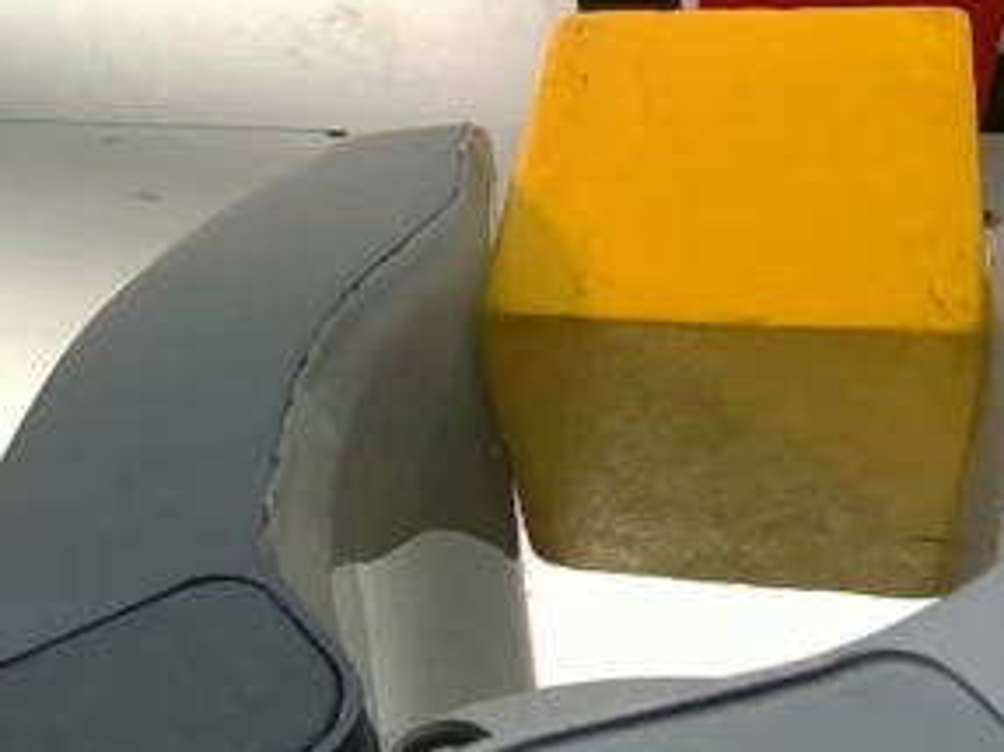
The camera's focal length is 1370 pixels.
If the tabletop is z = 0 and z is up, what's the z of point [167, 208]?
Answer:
It's 0.0 cm up.
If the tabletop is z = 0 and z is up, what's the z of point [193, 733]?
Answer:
It's 16.6 cm up.
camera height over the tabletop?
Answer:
The camera is at 19.0 cm.
